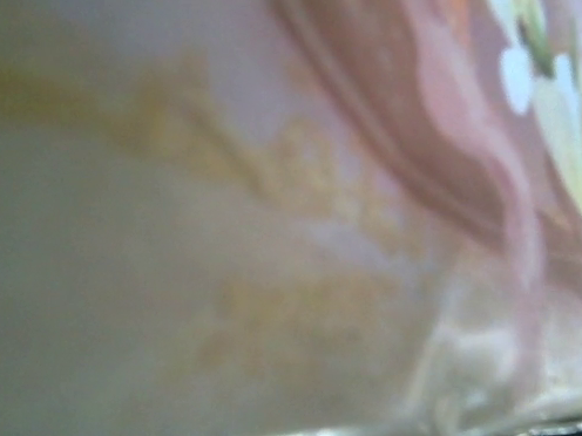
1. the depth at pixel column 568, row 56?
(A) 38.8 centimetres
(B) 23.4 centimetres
A
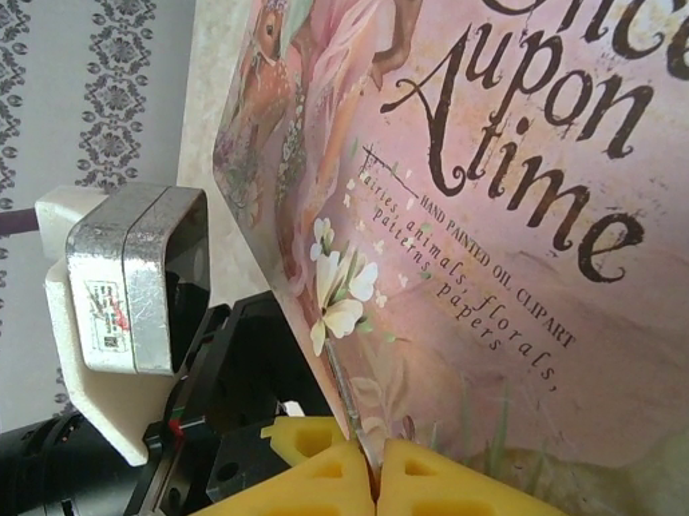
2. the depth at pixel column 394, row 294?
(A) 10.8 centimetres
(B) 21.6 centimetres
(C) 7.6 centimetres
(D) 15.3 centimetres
A
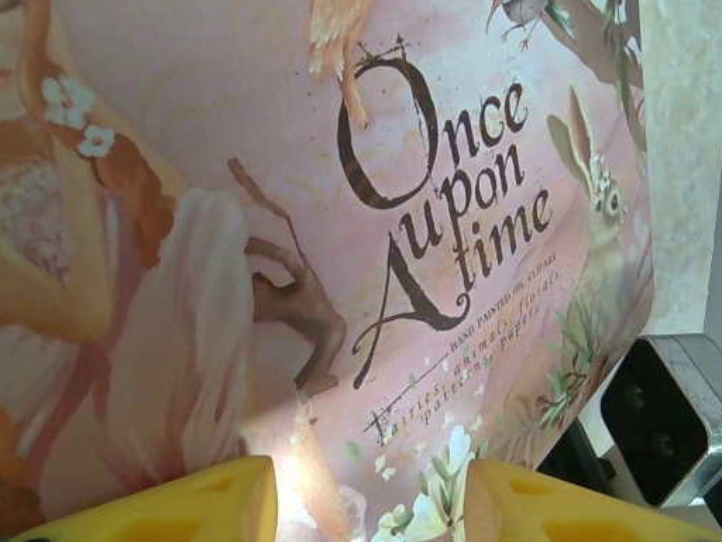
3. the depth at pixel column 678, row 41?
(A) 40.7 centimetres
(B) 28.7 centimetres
A
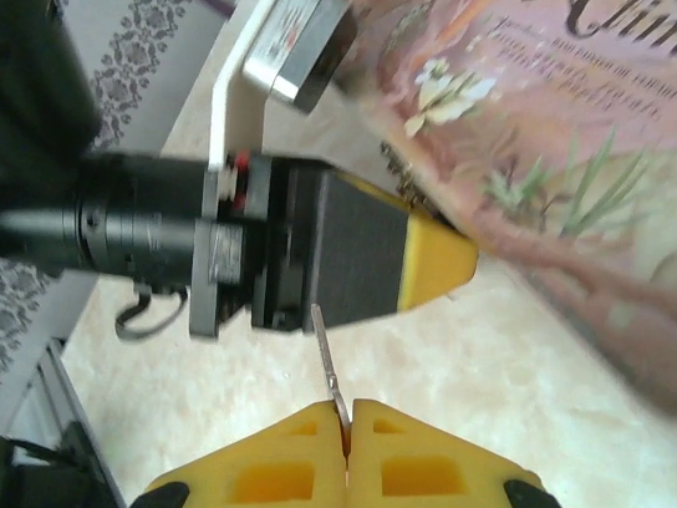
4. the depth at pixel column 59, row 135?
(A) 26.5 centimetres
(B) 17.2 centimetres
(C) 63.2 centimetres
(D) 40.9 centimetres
B
